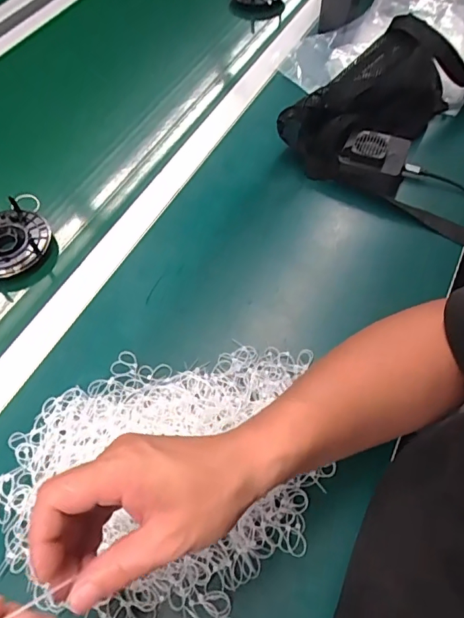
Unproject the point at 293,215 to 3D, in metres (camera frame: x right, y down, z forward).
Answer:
(0.076, -0.116, 0.577)

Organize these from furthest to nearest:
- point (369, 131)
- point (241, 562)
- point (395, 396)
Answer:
point (369, 131) → point (241, 562) → point (395, 396)

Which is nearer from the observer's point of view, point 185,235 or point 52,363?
point 52,363

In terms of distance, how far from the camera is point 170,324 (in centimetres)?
49.5

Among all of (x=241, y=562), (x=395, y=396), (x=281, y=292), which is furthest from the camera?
(x=281, y=292)

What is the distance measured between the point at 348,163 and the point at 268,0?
379mm

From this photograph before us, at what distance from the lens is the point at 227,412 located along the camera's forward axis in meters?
0.422

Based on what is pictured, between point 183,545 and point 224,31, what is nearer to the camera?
point 183,545

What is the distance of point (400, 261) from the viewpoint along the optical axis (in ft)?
1.885

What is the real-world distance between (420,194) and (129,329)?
1.334ft

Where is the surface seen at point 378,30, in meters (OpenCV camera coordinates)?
(0.219, -0.417, 0.702)

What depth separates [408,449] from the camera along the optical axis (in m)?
0.366

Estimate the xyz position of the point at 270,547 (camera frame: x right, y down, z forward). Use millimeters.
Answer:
(32, 195, 380)

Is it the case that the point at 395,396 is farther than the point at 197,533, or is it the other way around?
the point at 395,396

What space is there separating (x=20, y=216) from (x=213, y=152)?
0.257 meters

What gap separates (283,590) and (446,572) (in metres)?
0.155

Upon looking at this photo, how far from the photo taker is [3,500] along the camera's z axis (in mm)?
400

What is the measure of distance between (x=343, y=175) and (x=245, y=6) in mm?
399

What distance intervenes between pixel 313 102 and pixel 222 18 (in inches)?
13.56

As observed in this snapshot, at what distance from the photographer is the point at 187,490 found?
26.0 centimetres

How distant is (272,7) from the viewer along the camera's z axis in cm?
76.9

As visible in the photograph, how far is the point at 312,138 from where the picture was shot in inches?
23.77

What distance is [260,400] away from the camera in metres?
0.435
